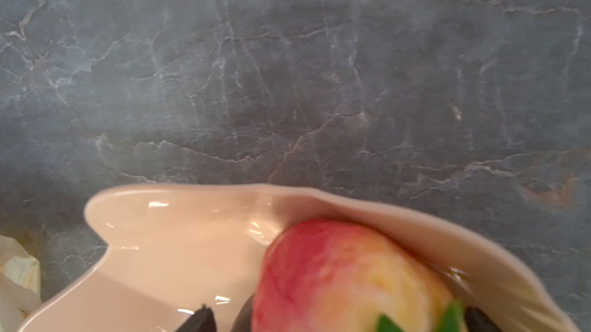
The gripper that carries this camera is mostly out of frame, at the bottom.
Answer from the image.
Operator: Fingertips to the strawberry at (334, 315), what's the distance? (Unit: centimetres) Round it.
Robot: The strawberry at (334, 315) lies roughly 2 centimetres from the fingertips.
